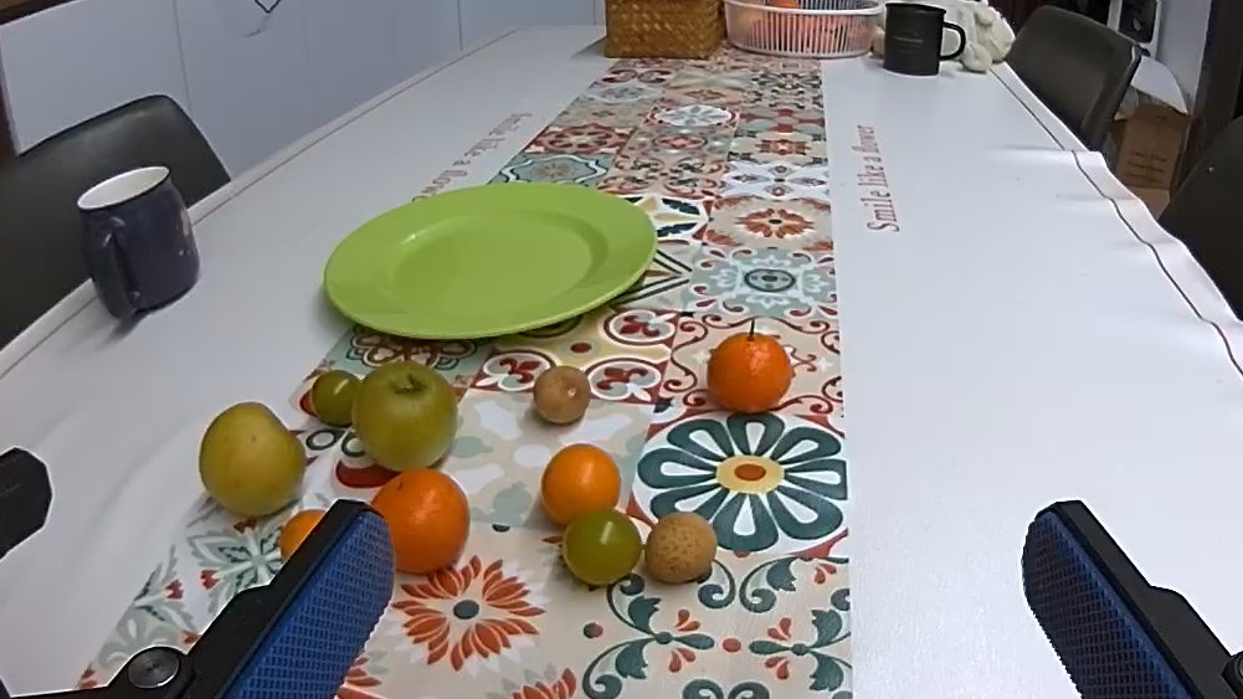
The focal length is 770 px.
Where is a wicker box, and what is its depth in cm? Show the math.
Pixel: (652, 14)
Edge pixels: (606, 18), (722, 18)
Apparent size = 722 - 606 = 116 px
Real size ~ 17.3 cm
Distance = focal length * real size / apparent size = 770 * 17.3 / 116 = 114.8 cm
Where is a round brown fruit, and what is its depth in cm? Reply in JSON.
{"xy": [563, 395], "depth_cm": 34.8}
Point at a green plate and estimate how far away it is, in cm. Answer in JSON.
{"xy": [487, 260], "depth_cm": 50.0}
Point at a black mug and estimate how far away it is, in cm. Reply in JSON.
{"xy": [142, 255], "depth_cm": 42.3}
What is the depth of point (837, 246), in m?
0.534
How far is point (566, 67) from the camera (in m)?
1.041
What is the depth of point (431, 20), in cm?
196.3
